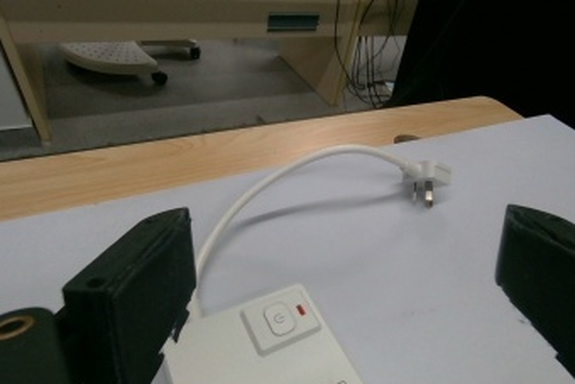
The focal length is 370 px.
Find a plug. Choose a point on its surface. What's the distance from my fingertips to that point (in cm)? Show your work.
Where the fingertips would meet: pixel (337, 227), depth ~ 11.4 cm
Plug: pixel (427, 173), depth ~ 31.7 cm
Forward = object depth - fingertip depth = 31.7 - 11.4 = 20.3 cm
Right of the fingertips ~ 9.4 cm
Down from the fingertips ~ -3.3 cm
Total distance = sqrt(forward**2 + right**2 + down**2) = sqrt(20.3**2 + 9.4**2 + (-3.3)**2) = 22.6 cm
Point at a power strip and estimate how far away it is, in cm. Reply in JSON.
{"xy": [257, 356], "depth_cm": 18.7}
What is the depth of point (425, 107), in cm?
53.1
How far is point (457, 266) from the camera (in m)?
0.289
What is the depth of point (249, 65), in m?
1.945
